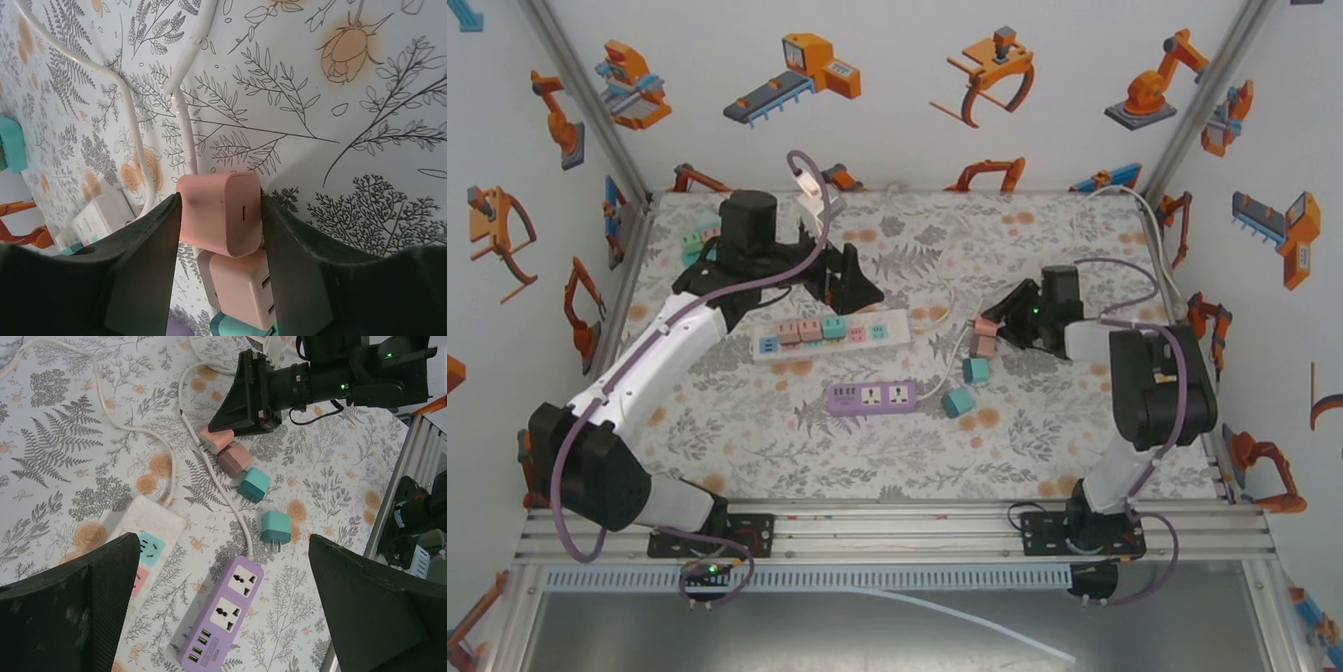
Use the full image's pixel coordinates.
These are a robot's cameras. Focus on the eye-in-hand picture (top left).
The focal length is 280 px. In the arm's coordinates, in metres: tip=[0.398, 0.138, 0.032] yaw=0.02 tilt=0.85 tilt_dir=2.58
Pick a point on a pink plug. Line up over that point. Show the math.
Pink plug: at (220, 214)
Where the gripper would land: (221, 202)
Gap right in the picture ≈ 0.009 m
Gap up in the picture ≈ 0.003 m
Picture right, in the arm's axes = (cos(yaw), sin(yaw)) = (cos(0.02), sin(0.02)) = (1.000, 0.020)
Picture up, in the arm's axes = (-sin(yaw), cos(yaw)) = (-0.020, 1.000)
Move = gap right × picture right + gap up × picture up = 0.009 × (1.000, 0.020) + 0.003 × (-0.020, 1.000) = (0.009, 0.003) m
Goal = tip + move = (0.398, 0.138) + (0.009, 0.003) = (0.407, 0.141) m
Distance to move = √(0.009² + 0.003²) = 0.009 m
Already lined up (within 0.02 m)? 0.009 < 0.02, so yes
